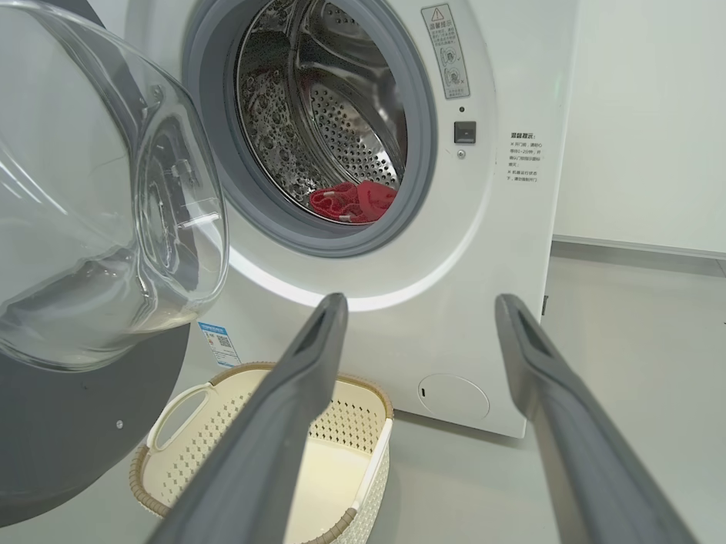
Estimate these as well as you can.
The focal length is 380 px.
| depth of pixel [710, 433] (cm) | 49 |
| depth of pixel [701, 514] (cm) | 40 |
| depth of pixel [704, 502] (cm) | 42 |
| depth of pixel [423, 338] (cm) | 50 |
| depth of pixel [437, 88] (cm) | 36 |
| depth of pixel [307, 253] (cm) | 52 |
